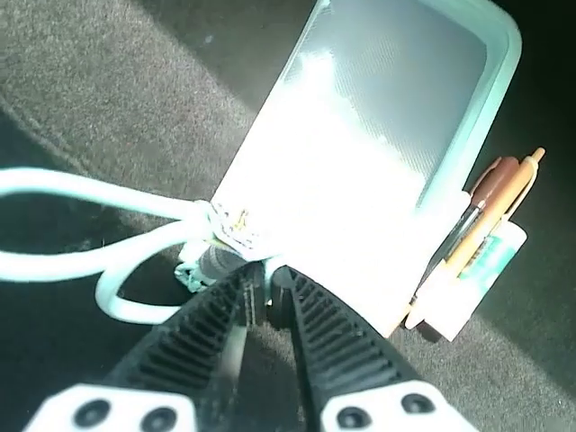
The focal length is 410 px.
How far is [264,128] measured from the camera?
10.32 inches

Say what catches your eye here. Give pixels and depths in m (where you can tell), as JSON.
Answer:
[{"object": "pouch", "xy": [360, 153], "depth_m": 0.268}, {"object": "pale cord", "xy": [45, 180]}, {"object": "pens", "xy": [490, 193], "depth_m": 0.267}]

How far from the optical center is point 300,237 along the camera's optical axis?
0.247m

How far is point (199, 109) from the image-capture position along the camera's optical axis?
0.844 ft

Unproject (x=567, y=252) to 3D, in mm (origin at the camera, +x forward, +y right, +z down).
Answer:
(289, 200, 30)

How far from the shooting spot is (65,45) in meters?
0.250

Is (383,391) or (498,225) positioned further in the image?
(498,225)

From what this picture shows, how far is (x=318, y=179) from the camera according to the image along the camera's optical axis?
10.39 inches

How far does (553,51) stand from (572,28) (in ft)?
0.074

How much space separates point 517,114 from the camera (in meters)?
0.283

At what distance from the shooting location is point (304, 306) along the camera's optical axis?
0.363ft

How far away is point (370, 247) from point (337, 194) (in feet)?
0.130

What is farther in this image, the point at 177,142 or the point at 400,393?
the point at 177,142

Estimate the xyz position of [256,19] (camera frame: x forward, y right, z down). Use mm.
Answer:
(264, -17, -123)

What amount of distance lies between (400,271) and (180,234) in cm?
17.1

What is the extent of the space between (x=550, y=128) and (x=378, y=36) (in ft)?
0.453

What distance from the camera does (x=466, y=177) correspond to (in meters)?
0.275
